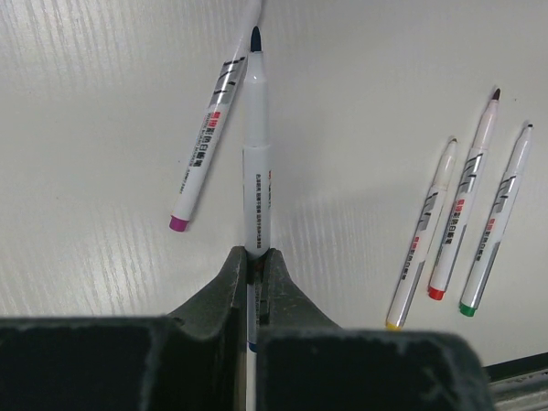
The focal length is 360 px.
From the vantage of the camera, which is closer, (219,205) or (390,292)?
(219,205)

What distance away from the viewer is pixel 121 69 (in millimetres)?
176

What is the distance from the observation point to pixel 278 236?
0.211m

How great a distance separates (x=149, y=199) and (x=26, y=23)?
97mm

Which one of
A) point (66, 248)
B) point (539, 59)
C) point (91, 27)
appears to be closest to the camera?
point (91, 27)

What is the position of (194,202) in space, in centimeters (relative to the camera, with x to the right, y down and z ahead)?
(-4.4, -0.1, 19.6)

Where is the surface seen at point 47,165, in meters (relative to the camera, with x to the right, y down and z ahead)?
(-0.114, -0.020, 0.180)

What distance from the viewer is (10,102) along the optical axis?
171mm

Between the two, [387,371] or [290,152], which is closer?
[387,371]

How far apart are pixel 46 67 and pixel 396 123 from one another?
0.184 meters

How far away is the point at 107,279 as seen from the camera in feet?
0.652

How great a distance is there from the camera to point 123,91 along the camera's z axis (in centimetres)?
17.8

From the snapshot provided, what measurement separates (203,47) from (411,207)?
0.151 metres

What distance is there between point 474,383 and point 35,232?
0.692 ft

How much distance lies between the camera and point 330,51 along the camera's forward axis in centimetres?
19.2

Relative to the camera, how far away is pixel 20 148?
17.6 centimetres

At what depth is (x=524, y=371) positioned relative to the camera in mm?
281

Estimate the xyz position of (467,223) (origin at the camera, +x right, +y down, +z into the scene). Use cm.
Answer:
(12.7, 1.2, 23.3)

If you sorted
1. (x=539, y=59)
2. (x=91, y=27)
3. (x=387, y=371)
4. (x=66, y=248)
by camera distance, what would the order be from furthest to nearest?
(x=539, y=59), (x=66, y=248), (x=91, y=27), (x=387, y=371)

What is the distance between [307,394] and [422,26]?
0.710 feet

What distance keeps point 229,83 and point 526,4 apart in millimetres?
176

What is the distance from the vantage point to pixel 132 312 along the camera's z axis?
206 millimetres
